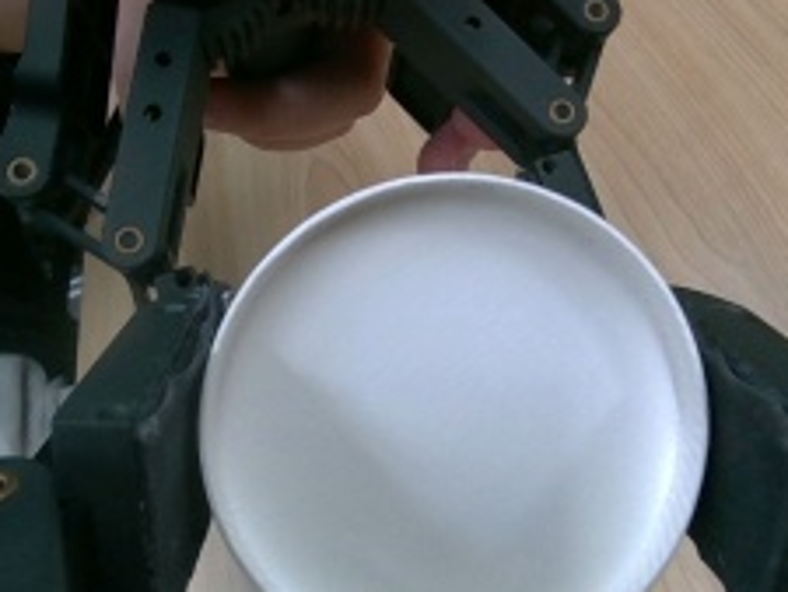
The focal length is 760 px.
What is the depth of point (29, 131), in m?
0.13
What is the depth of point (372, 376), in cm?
7.9
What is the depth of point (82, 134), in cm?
14.4
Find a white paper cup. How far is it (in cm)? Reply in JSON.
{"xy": [453, 432], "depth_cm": 7.9}
